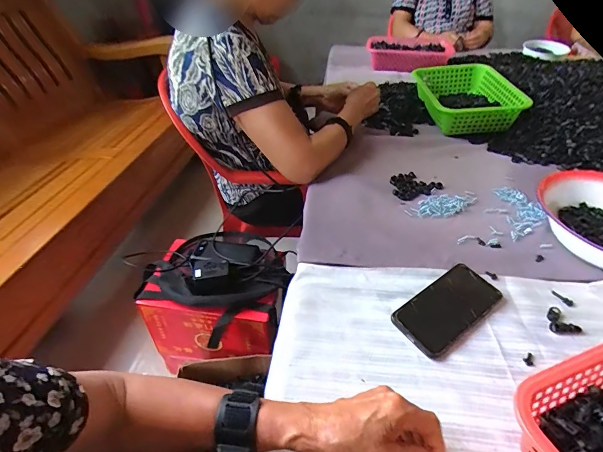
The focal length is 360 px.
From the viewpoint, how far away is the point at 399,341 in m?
0.454

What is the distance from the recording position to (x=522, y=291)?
1.671ft

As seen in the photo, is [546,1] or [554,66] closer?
[554,66]

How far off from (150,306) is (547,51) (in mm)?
1594

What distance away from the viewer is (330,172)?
2.557 ft

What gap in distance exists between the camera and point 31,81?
1.234 m

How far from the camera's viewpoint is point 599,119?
77.8cm

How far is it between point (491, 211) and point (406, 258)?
0.220 meters

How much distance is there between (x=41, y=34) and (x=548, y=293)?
148.4 cm

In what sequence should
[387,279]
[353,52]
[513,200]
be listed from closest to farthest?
[387,279]
[513,200]
[353,52]

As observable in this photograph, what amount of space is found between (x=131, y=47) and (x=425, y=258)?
3.710 ft

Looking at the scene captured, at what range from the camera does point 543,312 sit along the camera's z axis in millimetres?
483

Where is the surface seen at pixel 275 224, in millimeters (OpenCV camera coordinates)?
(-62, -4, 858)

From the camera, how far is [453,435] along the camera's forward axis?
1.222ft

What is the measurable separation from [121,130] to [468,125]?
1030mm

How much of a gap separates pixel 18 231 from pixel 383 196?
809 mm

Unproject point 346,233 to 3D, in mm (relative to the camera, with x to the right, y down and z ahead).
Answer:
(75, 12, 598)

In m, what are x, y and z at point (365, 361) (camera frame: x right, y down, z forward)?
(0.078, 0.166, 0.436)

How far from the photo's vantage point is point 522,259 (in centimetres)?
56.4

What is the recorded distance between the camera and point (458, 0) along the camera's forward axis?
1.541 m

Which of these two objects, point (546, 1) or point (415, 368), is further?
point (546, 1)

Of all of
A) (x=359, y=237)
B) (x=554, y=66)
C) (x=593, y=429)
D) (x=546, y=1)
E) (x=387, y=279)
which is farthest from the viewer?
(x=546, y=1)

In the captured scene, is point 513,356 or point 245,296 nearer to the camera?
point 513,356
